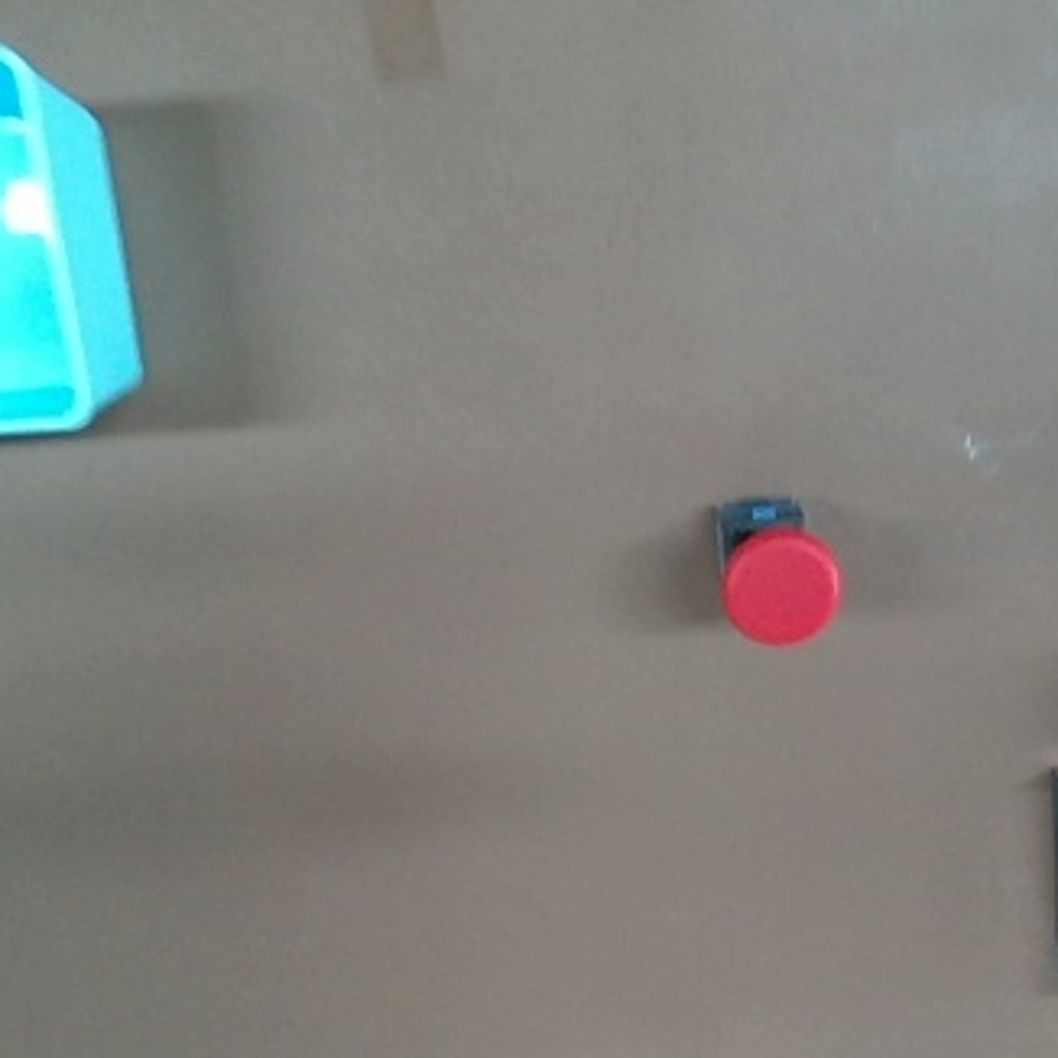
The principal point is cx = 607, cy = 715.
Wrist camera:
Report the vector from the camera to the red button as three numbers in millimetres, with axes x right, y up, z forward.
56, 42, 407
